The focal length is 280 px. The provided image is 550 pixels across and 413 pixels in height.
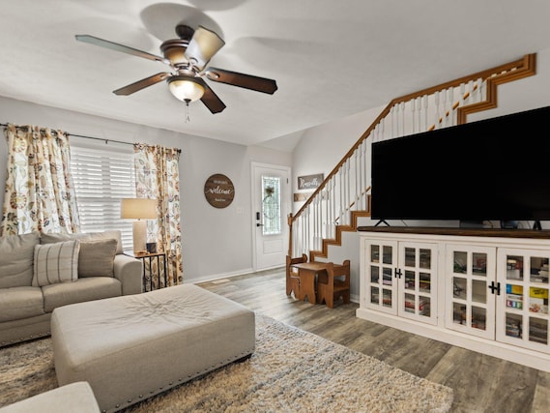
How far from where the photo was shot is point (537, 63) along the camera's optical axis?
88.2 inches

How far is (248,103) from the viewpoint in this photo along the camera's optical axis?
130 inches

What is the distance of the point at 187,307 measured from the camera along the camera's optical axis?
221cm

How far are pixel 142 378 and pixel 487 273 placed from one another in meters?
2.58

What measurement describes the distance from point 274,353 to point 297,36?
246 centimetres

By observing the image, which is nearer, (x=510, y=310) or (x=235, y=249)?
(x=510, y=310)

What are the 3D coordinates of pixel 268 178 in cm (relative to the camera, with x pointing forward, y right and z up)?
(576, -13, 58)

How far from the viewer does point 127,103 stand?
3.31 m

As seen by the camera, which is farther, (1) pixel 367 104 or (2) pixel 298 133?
(2) pixel 298 133

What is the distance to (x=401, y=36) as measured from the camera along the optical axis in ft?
6.64

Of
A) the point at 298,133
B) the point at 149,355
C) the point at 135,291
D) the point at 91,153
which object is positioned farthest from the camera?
the point at 298,133

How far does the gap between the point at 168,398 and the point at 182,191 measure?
3.21 meters

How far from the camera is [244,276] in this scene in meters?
5.05

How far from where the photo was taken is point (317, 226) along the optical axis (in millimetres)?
3945

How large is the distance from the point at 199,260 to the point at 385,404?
11.8 feet

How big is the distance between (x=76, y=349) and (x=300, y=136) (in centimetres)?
524

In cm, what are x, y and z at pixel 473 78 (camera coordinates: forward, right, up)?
(257, 188, 121)

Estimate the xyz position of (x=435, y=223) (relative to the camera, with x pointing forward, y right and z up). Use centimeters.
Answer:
(288, 170, -18)

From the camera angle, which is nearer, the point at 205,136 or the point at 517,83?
the point at 517,83

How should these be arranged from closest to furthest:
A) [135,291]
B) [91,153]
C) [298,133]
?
[135,291] → [91,153] → [298,133]

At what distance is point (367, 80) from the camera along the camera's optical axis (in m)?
2.72

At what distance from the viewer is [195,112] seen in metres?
3.61

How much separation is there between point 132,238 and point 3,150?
1.66 metres
